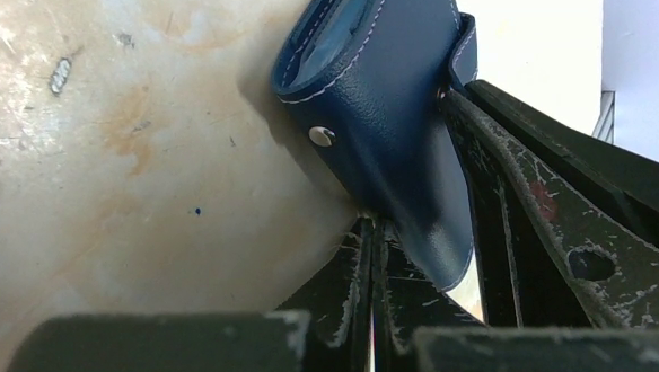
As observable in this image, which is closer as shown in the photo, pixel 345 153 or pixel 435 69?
pixel 345 153

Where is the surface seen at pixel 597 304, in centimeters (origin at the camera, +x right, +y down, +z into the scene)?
(4.7, 2.1, 8.2)

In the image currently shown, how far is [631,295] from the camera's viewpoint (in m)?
0.080

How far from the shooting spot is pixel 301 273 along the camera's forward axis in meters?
0.135

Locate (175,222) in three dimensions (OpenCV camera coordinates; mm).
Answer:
(-30, 7, 100)

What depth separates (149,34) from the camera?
9.0 cm

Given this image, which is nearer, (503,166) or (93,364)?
(93,364)

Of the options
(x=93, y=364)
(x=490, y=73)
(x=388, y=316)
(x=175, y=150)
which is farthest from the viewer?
(x=490, y=73)

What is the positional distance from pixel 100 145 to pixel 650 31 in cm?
62.9

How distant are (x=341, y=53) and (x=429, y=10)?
0.046m

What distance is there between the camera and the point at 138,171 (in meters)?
0.092

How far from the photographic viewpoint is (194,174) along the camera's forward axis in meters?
0.102

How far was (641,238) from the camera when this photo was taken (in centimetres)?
9.4

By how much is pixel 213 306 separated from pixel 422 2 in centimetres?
10.0

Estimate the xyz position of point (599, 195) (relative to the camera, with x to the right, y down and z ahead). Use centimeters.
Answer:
(6.0, 0.2, 10.4)

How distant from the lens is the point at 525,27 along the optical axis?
26.7 centimetres

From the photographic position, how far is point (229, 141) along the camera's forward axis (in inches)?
4.27

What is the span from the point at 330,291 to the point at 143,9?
61 millimetres

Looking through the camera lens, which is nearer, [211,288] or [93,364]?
[93,364]

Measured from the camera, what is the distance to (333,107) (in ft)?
0.366

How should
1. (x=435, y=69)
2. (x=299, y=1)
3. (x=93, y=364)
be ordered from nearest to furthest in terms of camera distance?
1. (x=93, y=364)
2. (x=299, y=1)
3. (x=435, y=69)

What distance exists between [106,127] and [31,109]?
0.039ft

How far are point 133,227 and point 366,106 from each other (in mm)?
59
